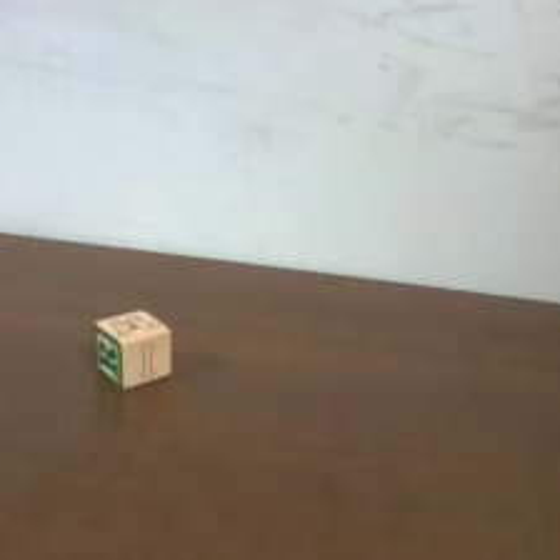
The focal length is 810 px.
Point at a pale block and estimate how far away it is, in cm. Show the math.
Pixel: (133, 336)
Endpoints: (99, 358), (172, 340)
Span in the image = √((172 - 99)² + (358 - 340)²) = 75 px
True span ≈ 4.0 cm
Depth = focal length × true span / span in the image = 810 × 4.0 / 75 = 43.2 cm
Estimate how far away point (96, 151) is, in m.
0.588
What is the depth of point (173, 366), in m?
0.476
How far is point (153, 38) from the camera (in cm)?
54.8
